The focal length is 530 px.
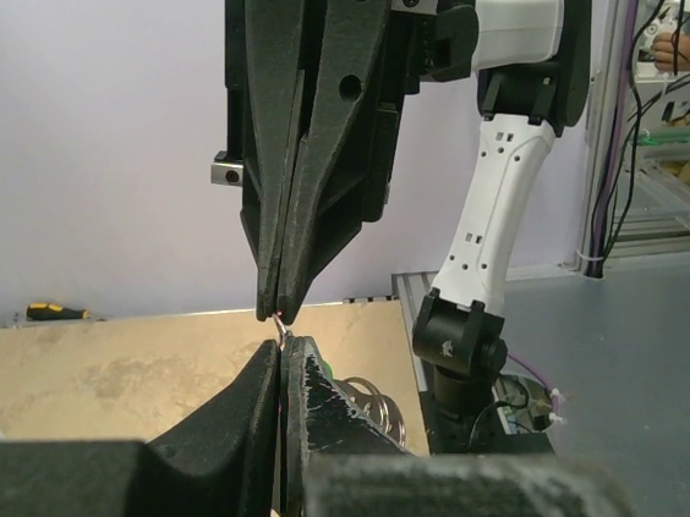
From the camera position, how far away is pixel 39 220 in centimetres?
81.0

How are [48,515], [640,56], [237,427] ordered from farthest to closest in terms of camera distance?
[640,56] > [237,427] > [48,515]

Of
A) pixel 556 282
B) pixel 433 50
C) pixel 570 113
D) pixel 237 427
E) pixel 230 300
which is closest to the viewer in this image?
pixel 237 427

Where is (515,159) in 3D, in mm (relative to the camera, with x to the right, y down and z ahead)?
(163, -95, 513)

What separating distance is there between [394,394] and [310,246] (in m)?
0.516

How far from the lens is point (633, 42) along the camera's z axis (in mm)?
664

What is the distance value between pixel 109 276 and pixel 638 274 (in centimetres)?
84.3

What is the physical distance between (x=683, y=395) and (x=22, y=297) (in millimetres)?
983

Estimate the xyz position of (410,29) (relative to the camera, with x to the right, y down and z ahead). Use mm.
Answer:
(26, -91, 210)

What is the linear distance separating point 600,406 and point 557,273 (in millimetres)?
287

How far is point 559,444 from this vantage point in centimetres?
55.4

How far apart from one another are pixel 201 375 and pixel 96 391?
0.142m

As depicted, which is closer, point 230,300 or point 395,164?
point 395,164

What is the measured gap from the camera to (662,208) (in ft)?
3.292

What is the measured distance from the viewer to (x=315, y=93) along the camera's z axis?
0.177 m

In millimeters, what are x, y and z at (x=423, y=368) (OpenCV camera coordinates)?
(95, 135, 651)

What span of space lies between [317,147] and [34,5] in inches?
27.46

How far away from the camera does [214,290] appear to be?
87.8cm

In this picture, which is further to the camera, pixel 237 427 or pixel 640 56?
pixel 640 56

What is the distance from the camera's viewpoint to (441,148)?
2.518ft

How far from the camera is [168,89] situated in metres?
0.716

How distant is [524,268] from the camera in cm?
85.0

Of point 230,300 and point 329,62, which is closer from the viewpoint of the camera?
point 329,62
